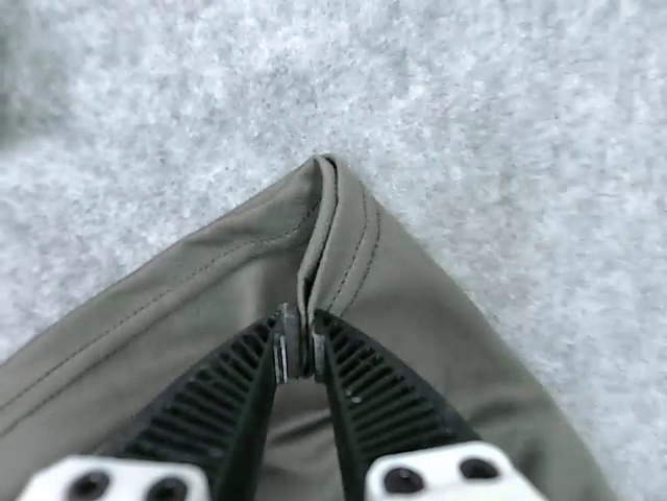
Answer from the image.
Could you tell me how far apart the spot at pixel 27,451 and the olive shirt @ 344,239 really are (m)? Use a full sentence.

The distance of the spot at pixel 27,451 from the olive shirt @ 344,239 is about 0.117m.

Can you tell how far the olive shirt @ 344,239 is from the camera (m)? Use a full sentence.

From the viewpoint of this photo, the olive shirt @ 344,239 is 0.149m away.

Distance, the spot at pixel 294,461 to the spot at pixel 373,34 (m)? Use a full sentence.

distance from the spot at pixel 294,461 to the spot at pixel 373,34 is roughly 0.145m

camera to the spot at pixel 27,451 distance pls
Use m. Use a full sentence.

The camera sees the spot at pixel 27,451 at a depth of 0.145m.

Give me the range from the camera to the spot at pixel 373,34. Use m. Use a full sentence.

From the lens, the spot at pixel 373,34 is about 0.146m away.

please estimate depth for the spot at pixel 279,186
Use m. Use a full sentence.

From the viewpoint of this photo, the spot at pixel 279,186 is 0.148m away.

